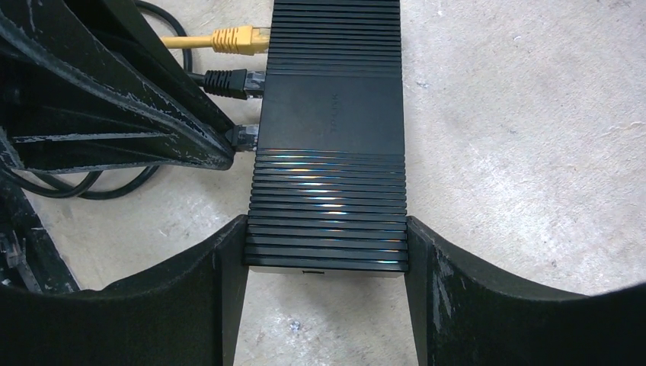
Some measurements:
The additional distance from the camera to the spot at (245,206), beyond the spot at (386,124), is 4.7 centimeters.
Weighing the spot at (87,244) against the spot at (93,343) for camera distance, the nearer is the spot at (93,343).
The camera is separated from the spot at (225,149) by 15.3 centimeters.
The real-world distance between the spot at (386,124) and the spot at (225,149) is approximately 7.4 centimeters.
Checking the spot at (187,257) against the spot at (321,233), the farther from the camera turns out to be the spot at (321,233).
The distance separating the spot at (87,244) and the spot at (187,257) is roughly 14.4 centimeters.
